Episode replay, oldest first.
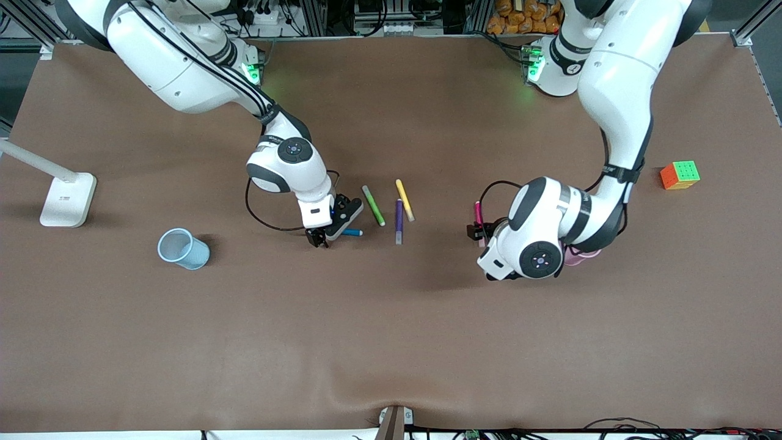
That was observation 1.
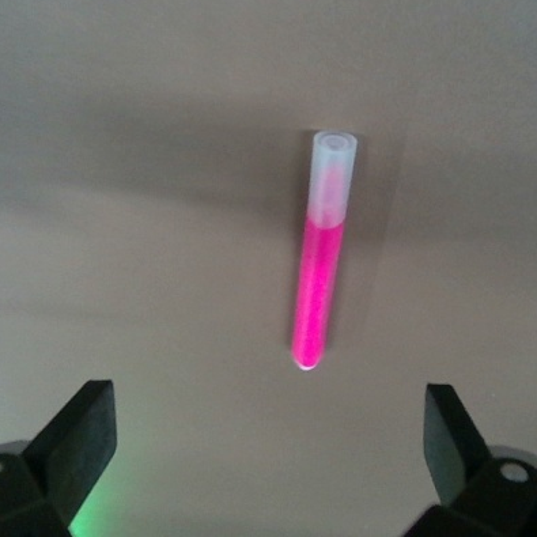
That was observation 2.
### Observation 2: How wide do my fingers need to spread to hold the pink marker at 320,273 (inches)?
Something like 0.6 inches.

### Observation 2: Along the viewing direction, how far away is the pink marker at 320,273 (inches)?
Close to 8.7 inches.

